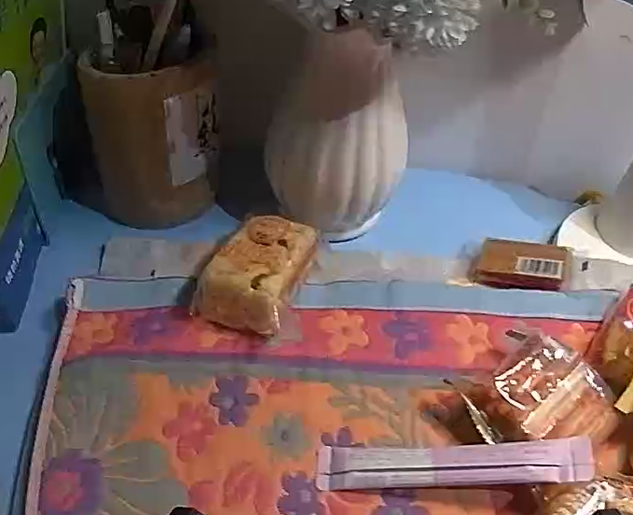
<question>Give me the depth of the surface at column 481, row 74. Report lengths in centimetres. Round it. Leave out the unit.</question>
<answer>40</answer>
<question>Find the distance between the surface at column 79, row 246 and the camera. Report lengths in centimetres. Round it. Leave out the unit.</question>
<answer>39</answer>
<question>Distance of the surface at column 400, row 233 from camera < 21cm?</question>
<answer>no</answer>
